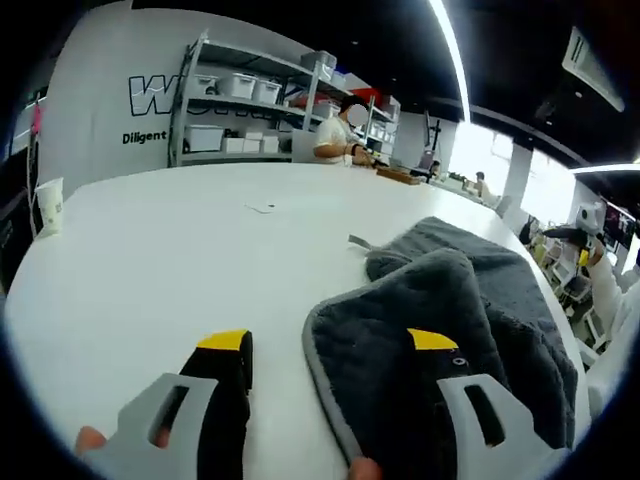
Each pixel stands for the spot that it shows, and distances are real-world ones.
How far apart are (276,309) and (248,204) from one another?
0.844 ft

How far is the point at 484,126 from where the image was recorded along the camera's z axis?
403.6 cm

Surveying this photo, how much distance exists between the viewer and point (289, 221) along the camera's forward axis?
0.317m

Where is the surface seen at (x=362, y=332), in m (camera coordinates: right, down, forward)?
(0.027, 0.064, 0.137)

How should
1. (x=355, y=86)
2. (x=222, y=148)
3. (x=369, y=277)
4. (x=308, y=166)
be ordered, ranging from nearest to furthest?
(x=369, y=277)
(x=308, y=166)
(x=222, y=148)
(x=355, y=86)

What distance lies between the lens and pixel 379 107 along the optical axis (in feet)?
14.541

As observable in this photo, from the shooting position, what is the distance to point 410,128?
5291mm

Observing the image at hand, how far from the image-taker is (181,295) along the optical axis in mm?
138

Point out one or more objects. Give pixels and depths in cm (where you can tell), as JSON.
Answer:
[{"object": "paper cup", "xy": [48, 205]}, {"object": "white table", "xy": [151, 259], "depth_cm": 16.4}, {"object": "dark grey towel", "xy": [470, 301], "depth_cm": 11.6}]

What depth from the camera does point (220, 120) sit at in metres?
2.039

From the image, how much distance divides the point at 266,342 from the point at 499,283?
318 mm

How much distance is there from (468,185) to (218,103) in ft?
13.224

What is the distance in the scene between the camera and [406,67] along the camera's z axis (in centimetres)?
276.3

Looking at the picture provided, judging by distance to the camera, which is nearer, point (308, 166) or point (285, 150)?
point (308, 166)

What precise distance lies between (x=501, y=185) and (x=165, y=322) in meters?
6.700

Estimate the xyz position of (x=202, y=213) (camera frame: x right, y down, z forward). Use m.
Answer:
(-0.190, -0.042, 0.291)

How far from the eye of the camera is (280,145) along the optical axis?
2595 mm

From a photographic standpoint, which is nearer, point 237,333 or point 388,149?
point 237,333
